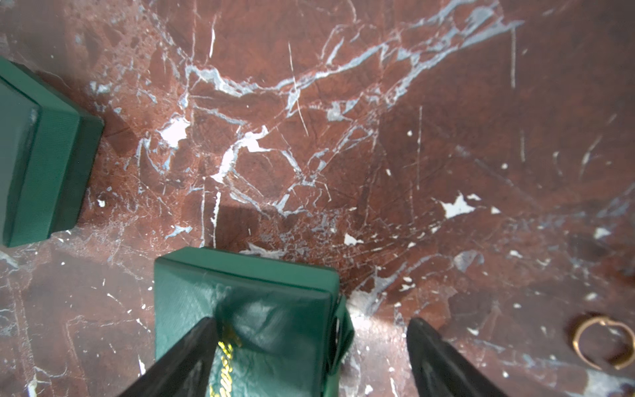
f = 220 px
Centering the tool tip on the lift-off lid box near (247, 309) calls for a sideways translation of 2.6 cm left.
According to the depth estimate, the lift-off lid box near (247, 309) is 9.3 cm from the camera.
